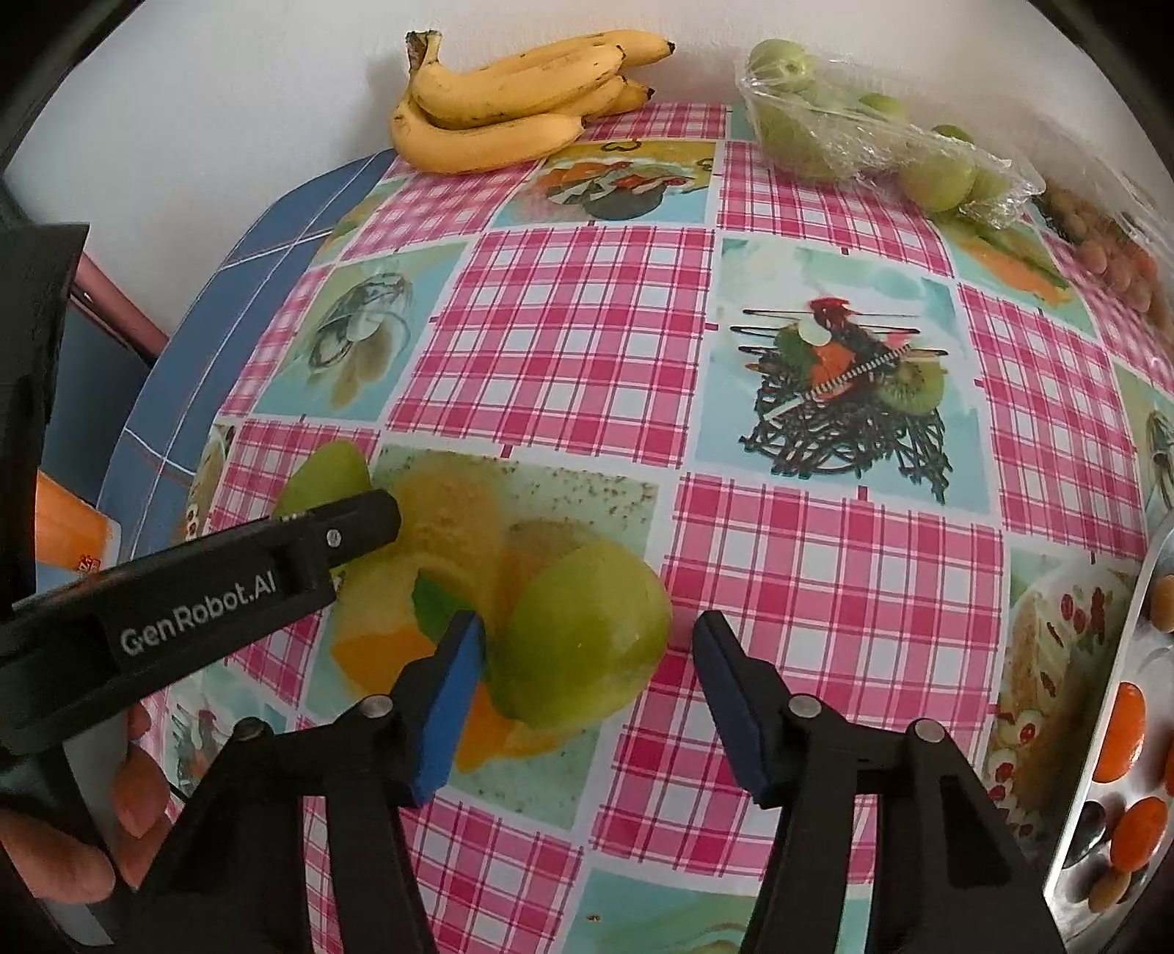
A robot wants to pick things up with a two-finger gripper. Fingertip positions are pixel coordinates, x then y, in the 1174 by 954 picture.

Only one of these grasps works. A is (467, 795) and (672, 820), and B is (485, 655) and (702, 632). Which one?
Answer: B

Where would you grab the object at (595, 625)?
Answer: [[489, 640], [701, 647]]

